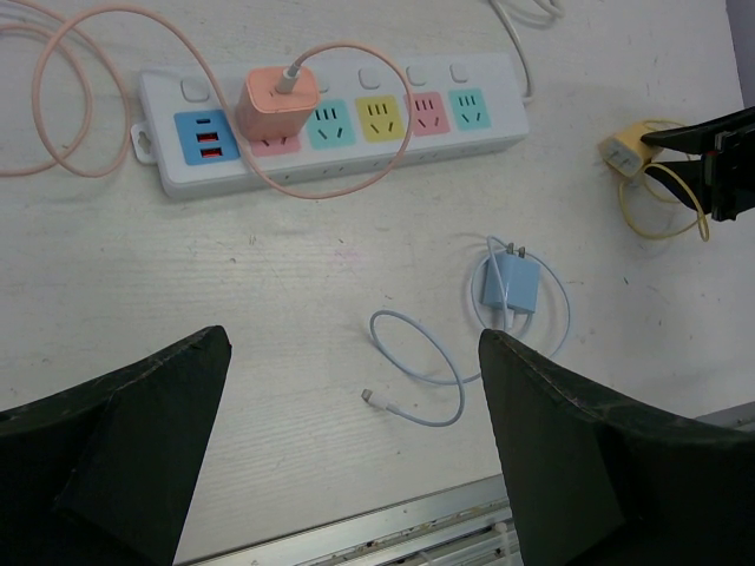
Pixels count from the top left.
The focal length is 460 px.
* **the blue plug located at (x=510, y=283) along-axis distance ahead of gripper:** 0.16 meters
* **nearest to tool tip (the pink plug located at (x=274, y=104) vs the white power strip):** The pink plug
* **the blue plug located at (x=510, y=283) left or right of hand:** Right
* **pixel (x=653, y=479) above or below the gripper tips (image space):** Below
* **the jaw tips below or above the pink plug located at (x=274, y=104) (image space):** Below
